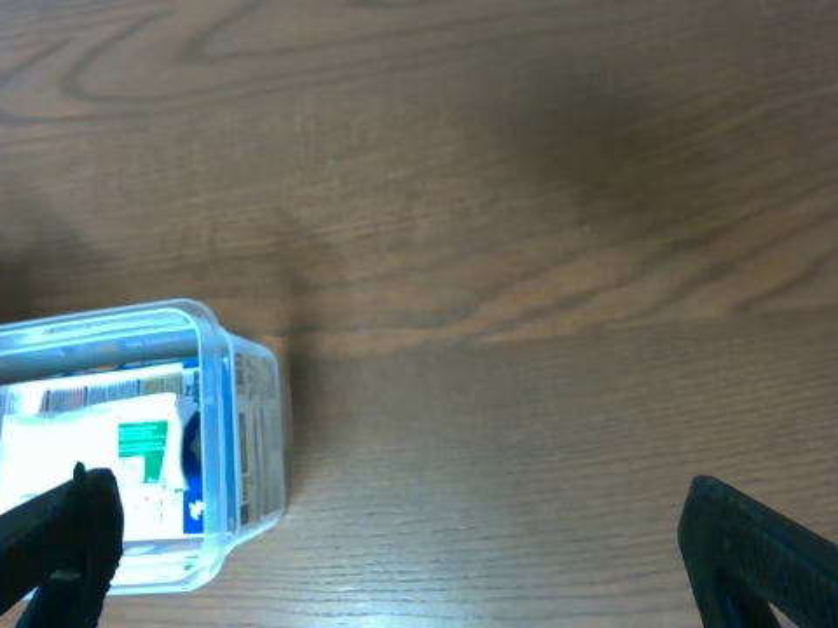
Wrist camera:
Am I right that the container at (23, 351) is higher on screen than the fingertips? yes
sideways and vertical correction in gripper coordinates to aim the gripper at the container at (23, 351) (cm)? 20.2cm to the left; 7.3cm down
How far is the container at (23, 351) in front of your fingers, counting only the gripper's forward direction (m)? 0.191m
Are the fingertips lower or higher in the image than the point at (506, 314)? lower
